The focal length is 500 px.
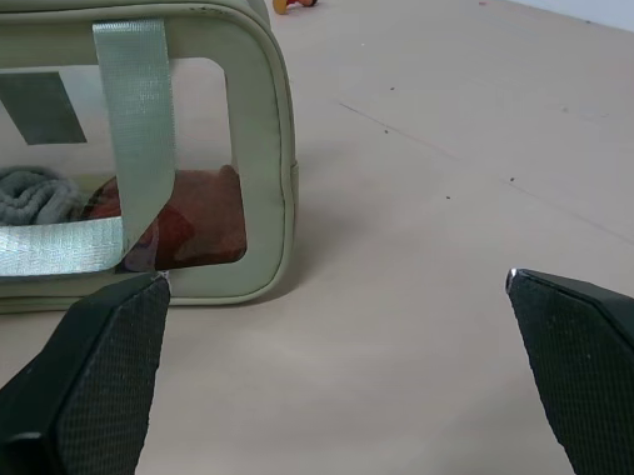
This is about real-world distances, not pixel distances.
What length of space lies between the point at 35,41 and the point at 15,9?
12mm

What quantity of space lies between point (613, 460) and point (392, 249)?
0.708 feet

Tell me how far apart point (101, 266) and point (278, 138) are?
3.89 inches

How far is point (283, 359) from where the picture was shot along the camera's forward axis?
0.23 meters

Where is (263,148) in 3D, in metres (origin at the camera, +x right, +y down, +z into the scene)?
(-0.023, -0.038, 0.211)

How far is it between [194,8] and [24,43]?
6.1 cm

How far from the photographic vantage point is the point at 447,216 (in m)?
0.31

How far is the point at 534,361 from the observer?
9.5 cm

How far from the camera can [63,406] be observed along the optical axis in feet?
0.19

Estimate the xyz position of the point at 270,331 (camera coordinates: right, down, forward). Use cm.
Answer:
(-2.3, 4.7, 24.3)

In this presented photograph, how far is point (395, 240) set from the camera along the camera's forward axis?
292 millimetres

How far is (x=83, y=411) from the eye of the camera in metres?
0.06

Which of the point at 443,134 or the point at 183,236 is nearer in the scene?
the point at 183,236

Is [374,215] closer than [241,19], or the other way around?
[241,19]

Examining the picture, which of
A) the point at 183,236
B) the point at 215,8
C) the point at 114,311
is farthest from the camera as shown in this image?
the point at 183,236

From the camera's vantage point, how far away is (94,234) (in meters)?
0.22

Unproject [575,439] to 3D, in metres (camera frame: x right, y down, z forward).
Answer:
(0.042, 0.033, 0.081)

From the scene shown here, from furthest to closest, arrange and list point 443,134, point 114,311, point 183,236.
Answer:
1. point 443,134
2. point 183,236
3. point 114,311

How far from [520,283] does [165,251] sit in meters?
0.18

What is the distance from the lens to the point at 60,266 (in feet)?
0.71

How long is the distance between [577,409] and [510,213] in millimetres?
252

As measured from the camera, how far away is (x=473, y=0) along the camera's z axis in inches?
25.56

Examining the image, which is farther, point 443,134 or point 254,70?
point 443,134
